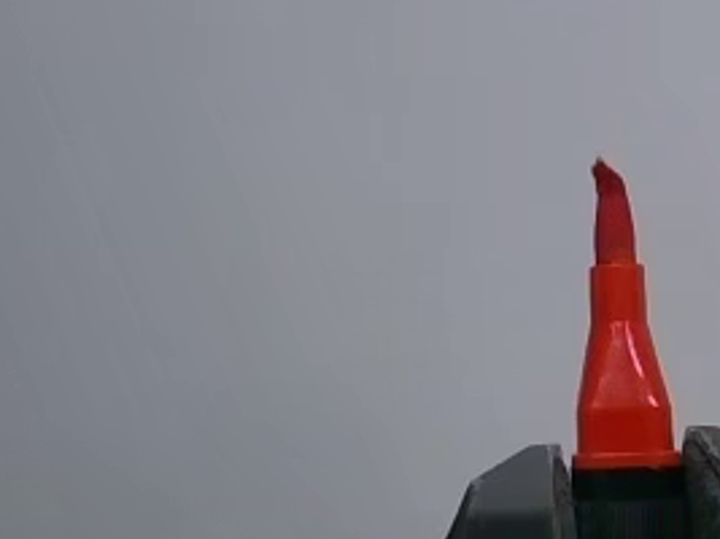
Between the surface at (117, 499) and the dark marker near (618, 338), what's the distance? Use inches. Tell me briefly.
29.2 inches or so.
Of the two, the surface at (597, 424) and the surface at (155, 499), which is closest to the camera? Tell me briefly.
The surface at (597, 424), by the look of it.
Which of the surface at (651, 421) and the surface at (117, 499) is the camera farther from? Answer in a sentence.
It would be the surface at (117, 499).
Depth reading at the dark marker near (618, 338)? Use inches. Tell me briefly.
Roughly 4.0 inches from the viewpoint.
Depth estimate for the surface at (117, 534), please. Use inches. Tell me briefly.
31.5 inches.
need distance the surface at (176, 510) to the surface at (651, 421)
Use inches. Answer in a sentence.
That's roughly 28.2 inches.
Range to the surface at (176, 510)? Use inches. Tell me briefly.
Close to 30.6 inches.
